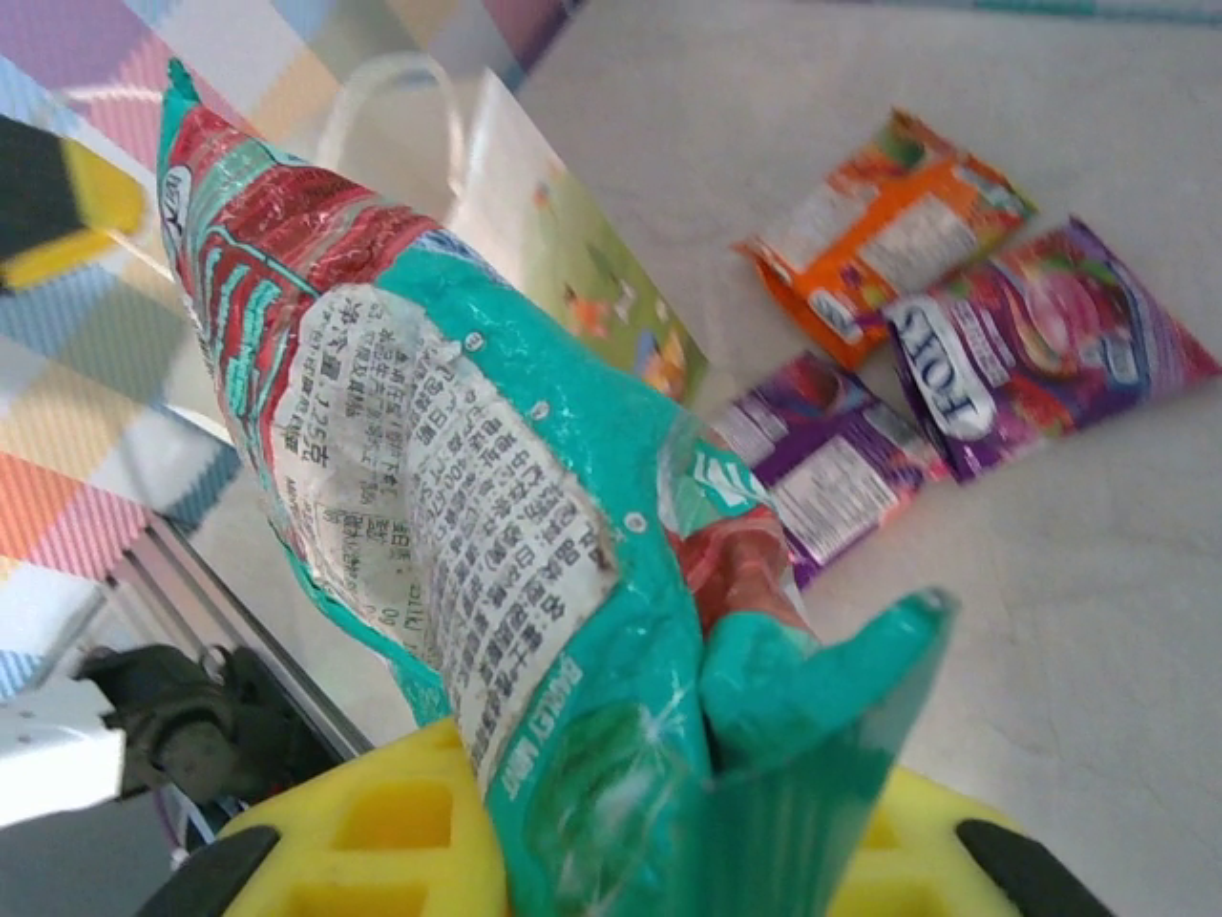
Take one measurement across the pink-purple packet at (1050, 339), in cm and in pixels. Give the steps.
Actual span ≈ 13.8 cm
Edge pixels: (913, 404), (1149, 294)
Apparent span = √((1149 − 913)² + (404 − 294)²) = 260 px
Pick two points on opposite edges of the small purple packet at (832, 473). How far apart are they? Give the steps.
Actual span ≈ 11.0 cm
Edge pixels: (762, 384), (876, 528)
Apparent span = √((876 − 762)² + (528 − 384)²) = 184 px
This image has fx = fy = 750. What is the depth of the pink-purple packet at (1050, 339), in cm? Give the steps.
Depth = focal length × actual span ÷ apparent span = 750 × 13.8 ÷ 260 = 39.8 cm
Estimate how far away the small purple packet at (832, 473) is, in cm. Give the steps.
Depth = focal length × actual span ÷ apparent span = 750 × 11.0 ÷ 184 = 44.8 cm
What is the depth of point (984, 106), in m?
0.534
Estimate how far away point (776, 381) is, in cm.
47.0
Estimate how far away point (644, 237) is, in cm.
61.7
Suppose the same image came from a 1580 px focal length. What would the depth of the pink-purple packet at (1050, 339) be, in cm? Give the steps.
Depth = focal length × actual span ÷ apparent span = 1580 × 13.8 ÷ 260 = 83.9 cm
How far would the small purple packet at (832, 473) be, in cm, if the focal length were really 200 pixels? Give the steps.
Depth = focal length × actual span ÷ apparent span = 200 × 11.0 ÷ 184 = 12.0 cm
